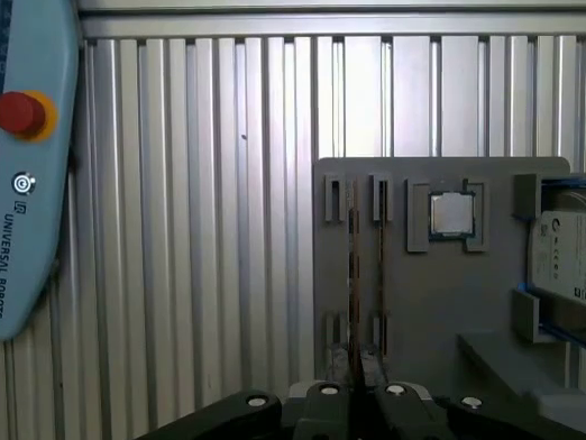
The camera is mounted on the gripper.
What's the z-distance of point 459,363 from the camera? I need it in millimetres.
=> Roughly 354 millimetres.
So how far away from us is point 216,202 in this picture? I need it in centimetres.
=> Roughly 36.5 centimetres.
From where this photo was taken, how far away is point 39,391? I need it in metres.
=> 0.381 metres.
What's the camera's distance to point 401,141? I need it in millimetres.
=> About 353 millimetres.
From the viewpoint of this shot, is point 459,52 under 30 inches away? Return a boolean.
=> True
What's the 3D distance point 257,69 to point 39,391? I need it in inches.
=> About 12.7 inches apart.
